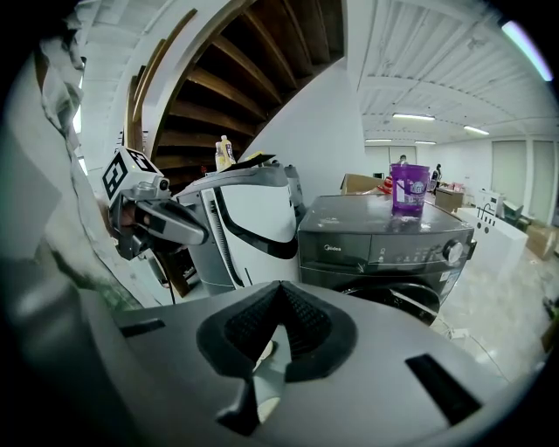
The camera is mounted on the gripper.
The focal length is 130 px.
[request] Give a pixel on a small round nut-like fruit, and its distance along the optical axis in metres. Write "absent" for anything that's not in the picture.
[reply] absent
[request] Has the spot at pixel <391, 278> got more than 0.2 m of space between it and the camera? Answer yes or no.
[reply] Yes
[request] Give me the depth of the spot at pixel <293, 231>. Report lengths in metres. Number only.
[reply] 0.742
